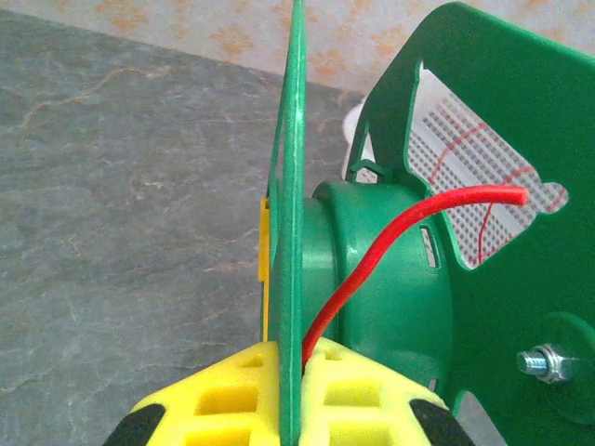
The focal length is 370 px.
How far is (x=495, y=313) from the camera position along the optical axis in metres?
0.11

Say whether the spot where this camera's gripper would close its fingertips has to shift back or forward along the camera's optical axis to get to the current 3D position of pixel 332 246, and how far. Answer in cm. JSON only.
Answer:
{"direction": "forward", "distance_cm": 3.5}

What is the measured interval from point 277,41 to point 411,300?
48.1 cm

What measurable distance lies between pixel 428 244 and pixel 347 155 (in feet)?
1.36

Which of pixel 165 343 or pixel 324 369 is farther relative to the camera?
pixel 165 343

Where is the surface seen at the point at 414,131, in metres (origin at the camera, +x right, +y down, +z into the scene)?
(0.198, -0.151, 0.595)

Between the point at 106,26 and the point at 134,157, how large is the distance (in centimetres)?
19.6

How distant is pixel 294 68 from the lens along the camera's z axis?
70 millimetres

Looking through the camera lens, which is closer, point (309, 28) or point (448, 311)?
point (448, 311)

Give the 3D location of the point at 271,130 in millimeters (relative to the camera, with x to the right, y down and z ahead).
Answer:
(-30, -131, 512)

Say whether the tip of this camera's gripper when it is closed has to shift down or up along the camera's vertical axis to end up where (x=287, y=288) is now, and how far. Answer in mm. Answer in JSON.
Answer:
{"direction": "up", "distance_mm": 24}

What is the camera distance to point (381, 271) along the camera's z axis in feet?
0.41

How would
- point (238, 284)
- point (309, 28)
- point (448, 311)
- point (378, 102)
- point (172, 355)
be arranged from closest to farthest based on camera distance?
point (448, 311) < point (378, 102) < point (172, 355) < point (238, 284) < point (309, 28)

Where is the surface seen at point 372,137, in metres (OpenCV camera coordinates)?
(0.045, -0.049, 0.208)

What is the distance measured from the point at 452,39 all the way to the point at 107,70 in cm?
46.3

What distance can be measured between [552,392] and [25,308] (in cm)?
40.6

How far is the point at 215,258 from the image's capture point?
41.7 cm

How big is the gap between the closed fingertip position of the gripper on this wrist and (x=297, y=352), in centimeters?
3.6

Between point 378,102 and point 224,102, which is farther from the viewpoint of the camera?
point 224,102

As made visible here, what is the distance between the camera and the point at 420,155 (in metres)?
0.58

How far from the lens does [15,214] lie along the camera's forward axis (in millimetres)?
370

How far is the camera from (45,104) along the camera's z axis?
42.3cm

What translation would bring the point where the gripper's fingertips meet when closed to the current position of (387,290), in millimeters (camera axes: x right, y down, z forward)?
(30, -12, 29)

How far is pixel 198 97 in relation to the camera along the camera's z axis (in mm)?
495

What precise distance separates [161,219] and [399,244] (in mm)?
342

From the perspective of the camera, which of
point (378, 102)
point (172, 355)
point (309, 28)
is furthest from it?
point (309, 28)

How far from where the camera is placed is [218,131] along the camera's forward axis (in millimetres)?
484
